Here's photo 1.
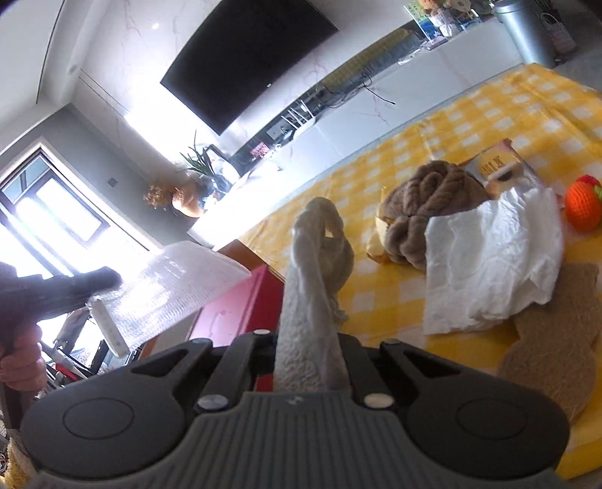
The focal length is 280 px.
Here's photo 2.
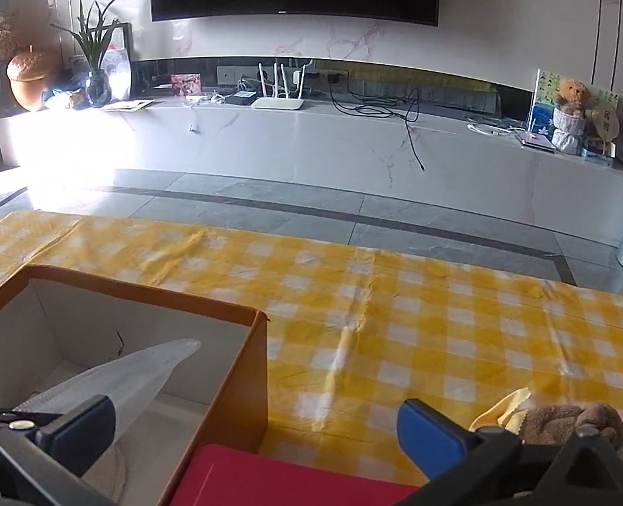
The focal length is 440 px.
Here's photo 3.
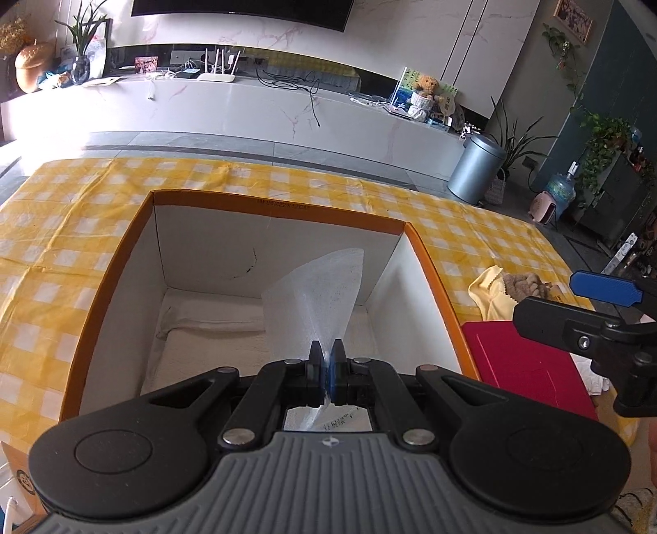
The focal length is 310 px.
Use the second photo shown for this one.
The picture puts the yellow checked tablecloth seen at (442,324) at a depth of 0.4 meters.
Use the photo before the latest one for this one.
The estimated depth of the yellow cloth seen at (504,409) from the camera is 0.3 meters.
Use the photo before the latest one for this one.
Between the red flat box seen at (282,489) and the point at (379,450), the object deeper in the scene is the point at (379,450).
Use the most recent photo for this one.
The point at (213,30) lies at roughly 1.2 meters from the camera.
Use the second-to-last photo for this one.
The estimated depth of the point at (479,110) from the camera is 1.7 meters.
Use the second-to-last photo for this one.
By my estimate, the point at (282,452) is 0.3 meters from the camera.
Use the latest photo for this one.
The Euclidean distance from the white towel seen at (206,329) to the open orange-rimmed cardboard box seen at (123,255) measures 0.1 meters.
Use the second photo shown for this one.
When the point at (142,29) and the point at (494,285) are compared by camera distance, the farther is the point at (142,29).
